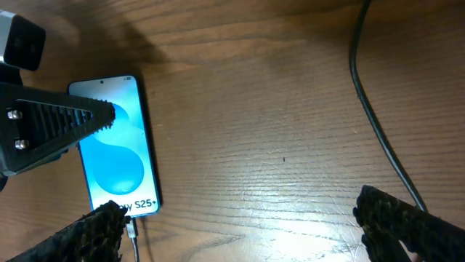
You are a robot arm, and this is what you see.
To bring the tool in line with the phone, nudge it left.
